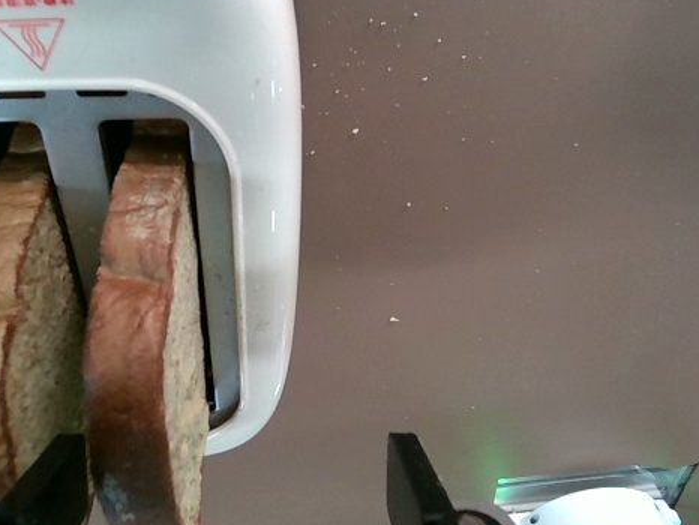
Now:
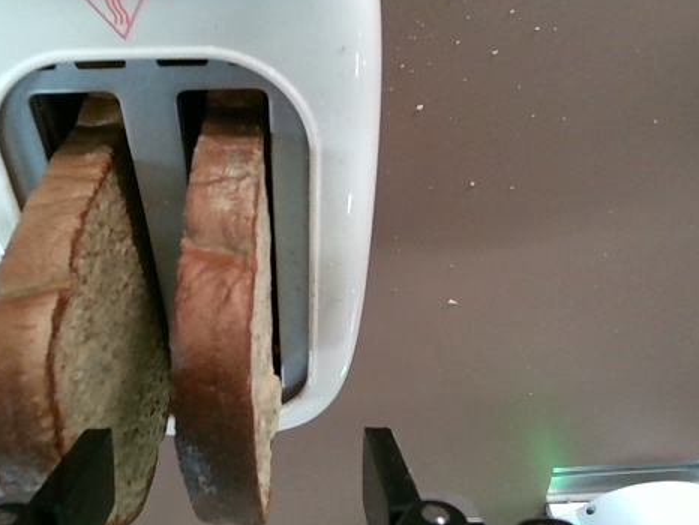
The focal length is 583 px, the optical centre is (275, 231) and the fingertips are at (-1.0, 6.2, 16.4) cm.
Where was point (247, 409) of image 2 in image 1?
[160, 436]
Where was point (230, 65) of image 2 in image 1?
[149, 96]
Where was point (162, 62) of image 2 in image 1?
[82, 93]
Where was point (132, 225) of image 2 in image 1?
[67, 251]
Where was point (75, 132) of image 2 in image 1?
[8, 159]
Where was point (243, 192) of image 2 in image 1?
[160, 221]
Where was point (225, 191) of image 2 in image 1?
[143, 219]
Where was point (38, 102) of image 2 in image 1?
out of view
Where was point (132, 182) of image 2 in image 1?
[59, 210]
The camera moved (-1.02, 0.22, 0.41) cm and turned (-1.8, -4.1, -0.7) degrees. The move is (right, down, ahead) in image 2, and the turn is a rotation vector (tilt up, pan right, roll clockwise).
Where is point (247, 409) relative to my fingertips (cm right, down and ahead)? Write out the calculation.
Match in image 1: (160, 436)
Lens distortion: small
With the camera's turn undone = (160, 436) rotated by (1.8, 4.1, 0.7) degrees = (201, 412)
Disparity in x = 201 - 247 = -46 px
Pixels from centre = 201 - 275 = -74 px
Depth = (focal length * move right - pixels from centre * move ahead) / disparity = (583 * (-1.02) - (-74) * 0.41) / (-46) = (-594.66 - (-30.34)) / (-46) = -564.32 / (-46) = 12.3 cm
Right of the camera = (x - centre x) * depth / focal length = (247 - 275) * 12.3 / 583 = -0.6 cm
Down from the camera = (y - centre y) * depth / focal length = (409 - 231) * 12.3 / 583 = 3.8 cm
From the fingertips = (right, down, depth) - fingertips = (-0.6, 3.8, 12.3) - (-1.0, 6.2, 16.4) = (0.4, -2.4, -4.1) cm
Between the fingers? no
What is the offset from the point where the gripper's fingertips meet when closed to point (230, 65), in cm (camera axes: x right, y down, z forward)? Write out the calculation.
Match in image 1: (149, 96)
Lens distortion: small
With the camera's turn undone = (149, 96) rotated by (1.8, 4.1, 0.7) degrees = (193, 77)
Disparity in x = 193 - 230 = -37 px
Pixels from centre = 193 - 275 = -82 px
Depth = (focal length * move right - pixels from centre * move ahead) / disparity = (583 * (-1.02) - (-82) * 0.41) / (-37) = (-594.66 - (-33.62)) / (-37) = -561.04 / (-37) = 15.2 cm
Right of the camera = (x - centre x) * depth / focal length = (230 - 275) * 15.2 / 583 = -1.2 cm
Down from the camera = (y - centre y) * depth / focal length = (65 - 231) * 15.2 / 583 = -4.3 cm
From the fingertips = (right, down, depth) - fingertips = (-1.2, -4.3, 15.2) - (-1.0, 6.2, 16.4) = (-0.2, -10.5, -1.2) cm
Between the fingers? no
